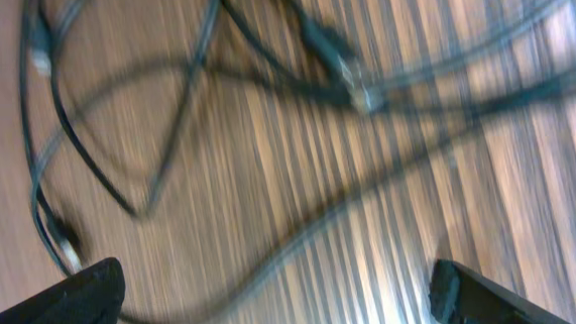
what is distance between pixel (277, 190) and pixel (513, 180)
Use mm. 72 mm
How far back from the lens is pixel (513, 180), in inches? The depth is 3.5 in.
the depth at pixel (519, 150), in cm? It's roughly 8.6 cm from the lens.
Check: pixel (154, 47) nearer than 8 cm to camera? no
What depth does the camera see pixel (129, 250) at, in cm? Close to 16.2 cm.
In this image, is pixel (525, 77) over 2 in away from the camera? yes
